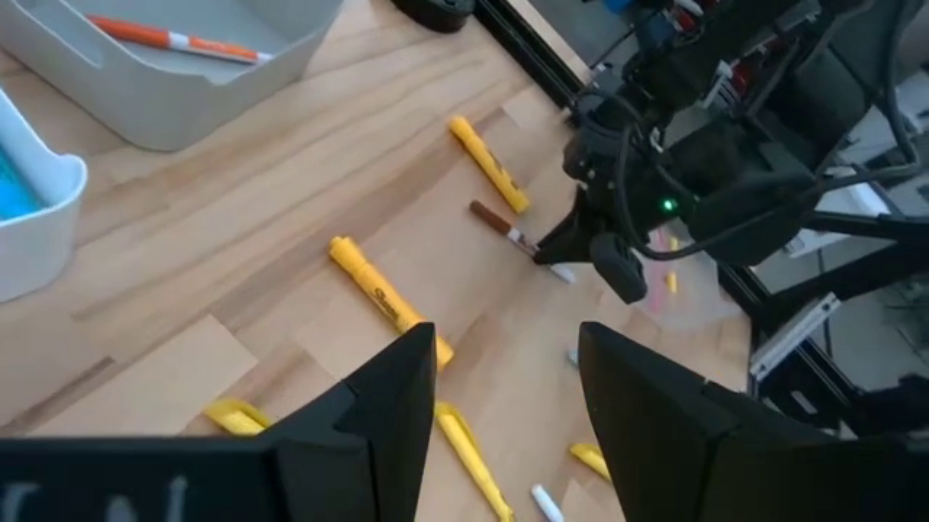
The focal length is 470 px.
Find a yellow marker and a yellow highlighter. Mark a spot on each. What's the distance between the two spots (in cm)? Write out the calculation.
Yellow marker: pixel (514, 196), depth ≈ 48.2 cm
Yellow highlighter: pixel (450, 419), depth ≈ 32.7 cm
Offset across the image ≈ 18.8 cm
Depth offset = 48.2 − 32.7 = 15.5 cm
Distance = √(offset across the image² + depth offset²) = √(18.8² + 15.5²) = 24.4 cm
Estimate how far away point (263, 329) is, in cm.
29.4
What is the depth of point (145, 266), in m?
0.272
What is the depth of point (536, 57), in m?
0.664
